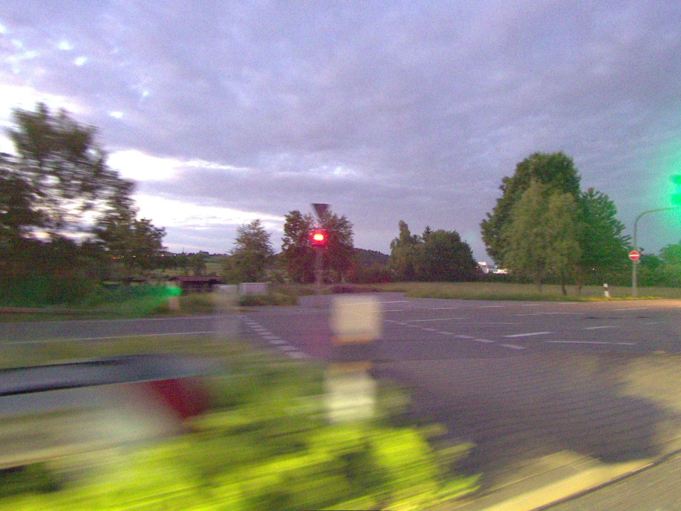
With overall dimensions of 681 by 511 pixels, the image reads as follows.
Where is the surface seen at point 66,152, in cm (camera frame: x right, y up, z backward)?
(-941, 340, -1466)

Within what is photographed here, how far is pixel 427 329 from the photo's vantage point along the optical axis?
10.3 meters

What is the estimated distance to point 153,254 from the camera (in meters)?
61.3

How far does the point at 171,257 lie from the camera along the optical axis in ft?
209

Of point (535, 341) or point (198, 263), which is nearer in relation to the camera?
point (535, 341)

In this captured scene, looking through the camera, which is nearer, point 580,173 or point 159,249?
point 580,173

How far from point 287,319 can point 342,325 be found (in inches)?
85.0

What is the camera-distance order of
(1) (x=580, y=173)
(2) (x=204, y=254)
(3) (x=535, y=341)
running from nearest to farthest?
(3) (x=535, y=341), (1) (x=580, y=173), (2) (x=204, y=254)

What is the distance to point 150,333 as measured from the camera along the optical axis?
9.51 m

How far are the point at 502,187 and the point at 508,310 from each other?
2562cm

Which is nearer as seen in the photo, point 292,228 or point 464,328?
point 464,328

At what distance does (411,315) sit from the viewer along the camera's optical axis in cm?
1450

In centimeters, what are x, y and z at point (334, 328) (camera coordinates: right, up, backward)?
(-15, -177, -1063)

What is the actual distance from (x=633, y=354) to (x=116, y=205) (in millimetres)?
18202

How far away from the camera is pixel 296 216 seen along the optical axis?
7970cm

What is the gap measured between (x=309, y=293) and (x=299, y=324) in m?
19.7

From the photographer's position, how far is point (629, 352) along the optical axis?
263 inches

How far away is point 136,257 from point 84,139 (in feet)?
168

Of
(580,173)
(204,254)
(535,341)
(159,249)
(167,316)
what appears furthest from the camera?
(204,254)

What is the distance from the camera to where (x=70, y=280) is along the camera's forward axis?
1522cm

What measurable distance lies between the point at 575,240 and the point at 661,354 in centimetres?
2770

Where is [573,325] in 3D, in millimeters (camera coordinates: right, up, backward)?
(6472, -1869, -11500)

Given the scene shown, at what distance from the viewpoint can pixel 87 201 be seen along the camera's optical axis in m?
15.2
